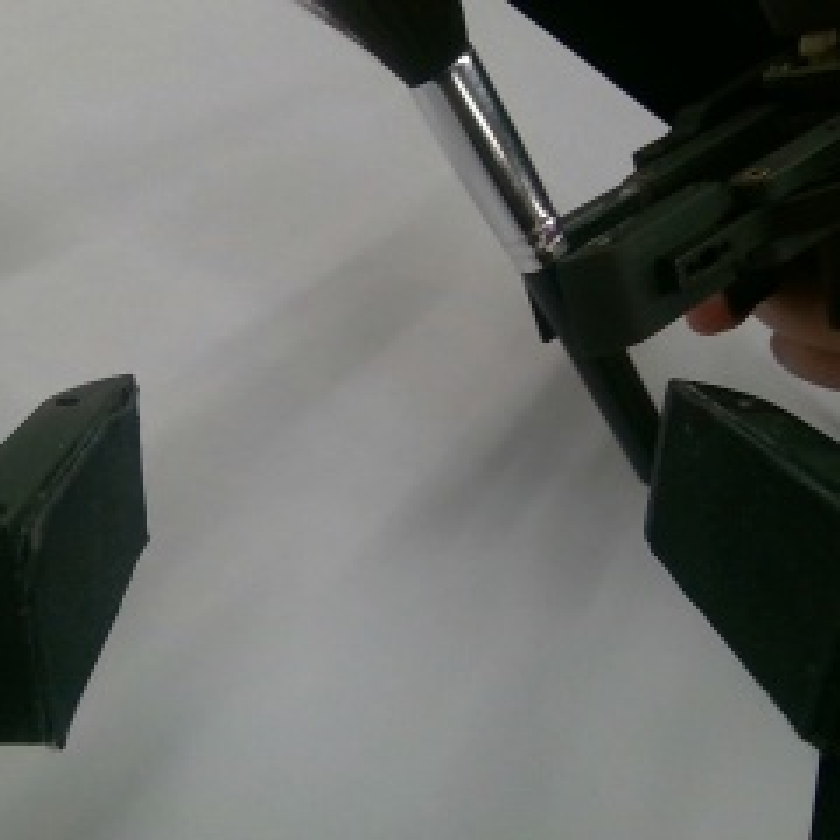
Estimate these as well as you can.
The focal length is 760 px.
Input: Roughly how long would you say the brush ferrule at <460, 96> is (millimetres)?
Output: It's 44 millimetres long.
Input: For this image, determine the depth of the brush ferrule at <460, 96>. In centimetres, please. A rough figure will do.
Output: It's roughly 14 centimetres from the lens.
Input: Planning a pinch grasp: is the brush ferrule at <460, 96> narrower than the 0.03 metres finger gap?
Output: Yes.
